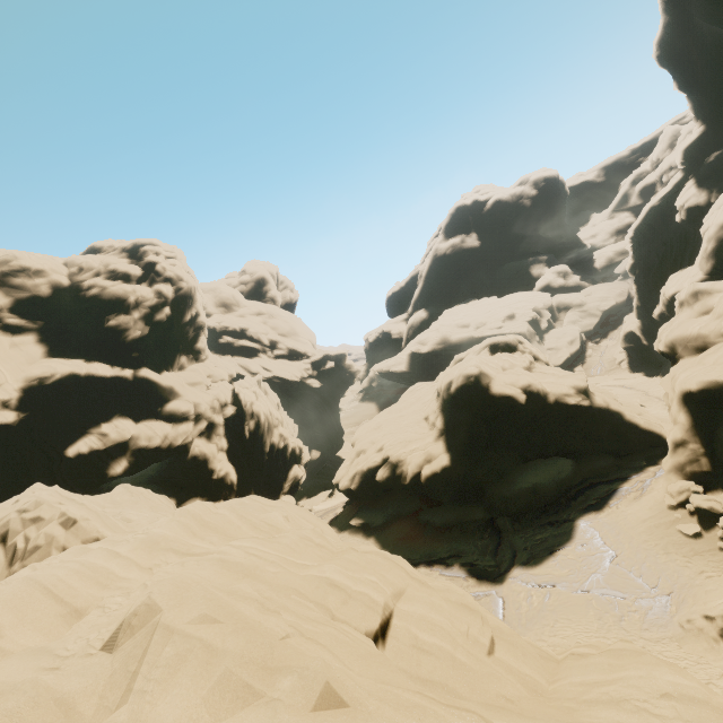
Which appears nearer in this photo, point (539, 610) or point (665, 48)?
point (539, 610)

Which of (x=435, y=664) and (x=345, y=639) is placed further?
(x=435, y=664)

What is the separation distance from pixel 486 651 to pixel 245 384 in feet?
118

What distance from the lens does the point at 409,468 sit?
30062 mm

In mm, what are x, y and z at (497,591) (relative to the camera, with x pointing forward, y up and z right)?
(20703, -13166, 7796)

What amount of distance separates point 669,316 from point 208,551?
159ft

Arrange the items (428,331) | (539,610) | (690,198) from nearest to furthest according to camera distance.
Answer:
1. (539,610)
2. (690,198)
3. (428,331)

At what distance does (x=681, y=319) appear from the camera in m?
26.3

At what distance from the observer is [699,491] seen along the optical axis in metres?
19.9

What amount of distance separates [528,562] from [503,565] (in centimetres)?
149

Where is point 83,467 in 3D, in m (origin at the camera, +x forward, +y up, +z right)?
(29.94, -8.75, -23.06)

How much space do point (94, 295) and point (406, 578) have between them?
134 ft

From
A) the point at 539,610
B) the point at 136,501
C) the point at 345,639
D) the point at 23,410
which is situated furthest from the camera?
the point at 23,410

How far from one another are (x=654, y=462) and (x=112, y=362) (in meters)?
46.9

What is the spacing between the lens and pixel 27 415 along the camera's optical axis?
93.0 feet

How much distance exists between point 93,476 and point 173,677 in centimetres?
3285

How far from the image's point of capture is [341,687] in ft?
14.2

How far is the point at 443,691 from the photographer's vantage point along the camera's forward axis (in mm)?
8289

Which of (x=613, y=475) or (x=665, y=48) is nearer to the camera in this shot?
(x=613, y=475)

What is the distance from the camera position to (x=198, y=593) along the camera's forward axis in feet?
17.8

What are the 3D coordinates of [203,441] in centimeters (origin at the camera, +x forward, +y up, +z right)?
(3412, -752, -1488)

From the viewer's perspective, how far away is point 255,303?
75.7m

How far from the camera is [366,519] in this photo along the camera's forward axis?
32.8 m
